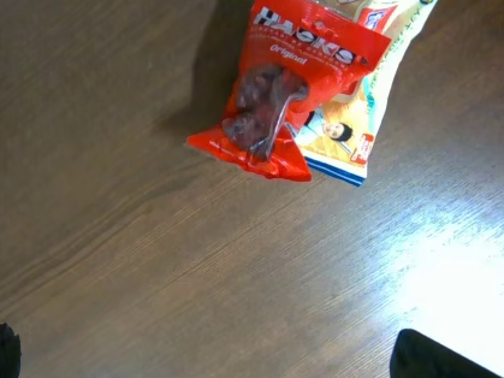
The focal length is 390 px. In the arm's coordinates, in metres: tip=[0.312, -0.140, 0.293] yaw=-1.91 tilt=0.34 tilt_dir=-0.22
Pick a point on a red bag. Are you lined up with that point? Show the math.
Red bag: pixel (309, 53)
Spot straight below the gripper: (217, 213)
Error right in the image ~ 0.072 m
Error up in the image ~ 0.135 m
Image right, in the arm's axes = (cos(yaw), sin(yaw)) = (cos(-1.91), sin(-1.91)) = (-0.333, -0.943)
Image up, in the arm's axes = (-sin(yaw), cos(yaw)) = (0.943, -0.333)
Move = error right * image right + error up * image up = 0.072 * (-0.333, -0.943) + 0.135 * (0.943, -0.333) = (0.103, -0.113) m
Target = tip + move = (0.312, -0.140) + (0.103, -0.113) = (0.415, -0.253) m
Length of the move = sqrt(0.103**2 + (-0.113)**2) = 0.153 m
Lined up (within 0.02 m)? 0.153 >= 0.02, so no
